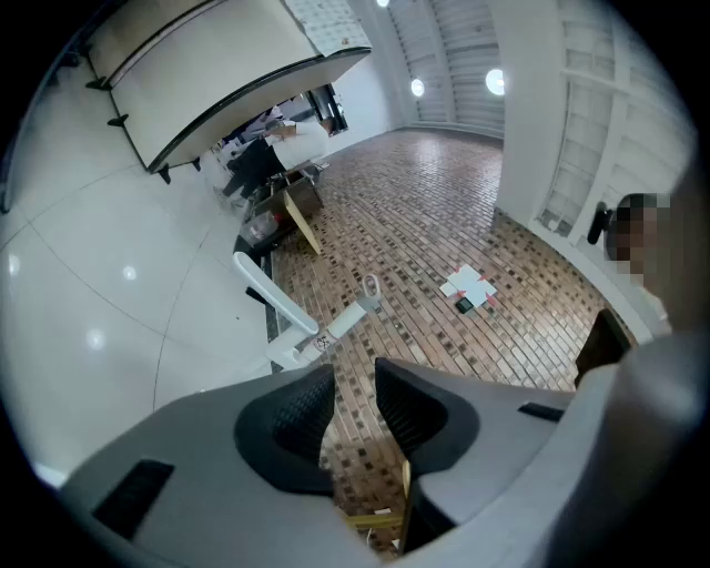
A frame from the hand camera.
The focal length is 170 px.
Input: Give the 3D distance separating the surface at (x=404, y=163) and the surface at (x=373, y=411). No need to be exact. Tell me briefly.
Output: roughly 127 in
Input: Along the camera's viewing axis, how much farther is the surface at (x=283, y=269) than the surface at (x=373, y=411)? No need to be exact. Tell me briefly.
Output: My estimate is 37 in.
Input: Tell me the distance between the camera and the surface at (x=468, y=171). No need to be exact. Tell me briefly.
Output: 70 in.
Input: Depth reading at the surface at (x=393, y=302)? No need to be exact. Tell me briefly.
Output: 43 in, roughly.
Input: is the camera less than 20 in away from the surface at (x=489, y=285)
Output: No.
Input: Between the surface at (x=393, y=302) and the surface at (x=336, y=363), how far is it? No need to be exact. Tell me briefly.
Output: Best guess: 21 in.
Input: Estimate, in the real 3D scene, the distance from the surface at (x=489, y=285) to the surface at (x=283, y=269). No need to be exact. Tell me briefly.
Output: It comes to 72 in.
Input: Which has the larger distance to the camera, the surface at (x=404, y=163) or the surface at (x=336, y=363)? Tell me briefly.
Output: I think the surface at (x=404, y=163).
